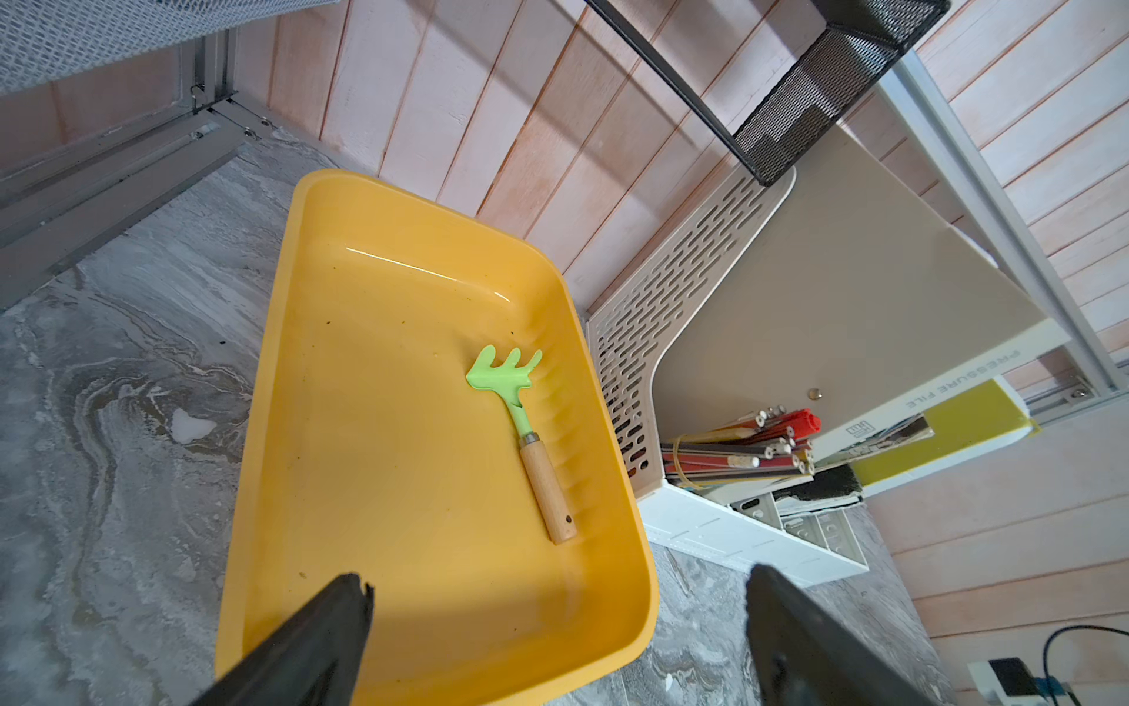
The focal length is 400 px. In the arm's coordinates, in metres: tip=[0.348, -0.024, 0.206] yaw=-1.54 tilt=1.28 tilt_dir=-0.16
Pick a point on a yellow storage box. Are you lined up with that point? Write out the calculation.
Yellow storage box: pixel (378, 396)
Going straight down, the gripper lands at: (357, 681)
Gap right in the picture ≈ -0.039 m (measured in the arm's xy plane; from this camera angle, the point appears right of the landing spot)
Gap up in the picture ≈ 0.161 m
Picture right, in the arm's axes = (cos(yaw), sin(yaw)) = (cos(-1.54), sin(-1.54)) = (0.031, -1.000)
Picture up, in the arm's axes = (-sin(yaw), cos(yaw)) = (1.000, 0.031)
Move = gap right × picture right + gap up × picture up = -0.039 × (0.031, -1.000) + 0.161 × (1.000, 0.031) = (0.160, 0.044) m
New position = tip + move = (0.348, -0.024) + (0.160, 0.044) = (0.508, 0.020) m
Distance to move = √(0.160² + 0.044²) = 0.166 m
Lined up (within 0.02 m)? 0.166 ≥ 0.02, so no
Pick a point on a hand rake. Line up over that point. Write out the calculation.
Hand rake: pixel (521, 426)
Going straight down, the gripper lands at: (357, 681)
Gap right in the picture ≈ 0.081 m
Gap up in the picture ≈ 0.176 m
Picture right, in the arm's axes = (cos(yaw), sin(yaw)) = (cos(-1.54), sin(-1.54)) = (0.031, -1.000)
Picture up, in the arm's axes = (-sin(yaw), cos(yaw)) = (1.000, 0.031)
Move = gap right × picture right + gap up × picture up = 0.081 × (0.031, -1.000) + 0.176 × (1.000, 0.031) = (0.179, -0.076) m
New position = tip + move = (0.348, -0.024) + (0.179, -0.076) = (0.527, -0.100) m
Distance to move = √(0.179² + (-0.076)²) = 0.194 m
Lined up to begin with (within 0.02 m)? 0.194 ≥ 0.02, so no
